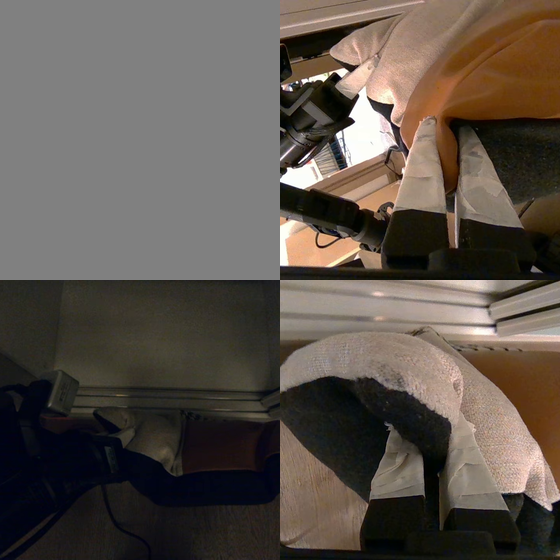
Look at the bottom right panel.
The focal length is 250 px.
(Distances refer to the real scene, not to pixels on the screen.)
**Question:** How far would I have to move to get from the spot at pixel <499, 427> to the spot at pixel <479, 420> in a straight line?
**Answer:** That's roughly 1 centimetre.

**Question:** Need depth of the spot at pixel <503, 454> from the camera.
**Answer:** I'd estimate 13 centimetres.

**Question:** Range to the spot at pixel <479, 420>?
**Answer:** Maybe 13 centimetres.

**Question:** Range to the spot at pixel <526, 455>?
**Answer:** Around 14 centimetres.

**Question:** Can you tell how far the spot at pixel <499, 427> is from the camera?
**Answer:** It's 14 centimetres away.

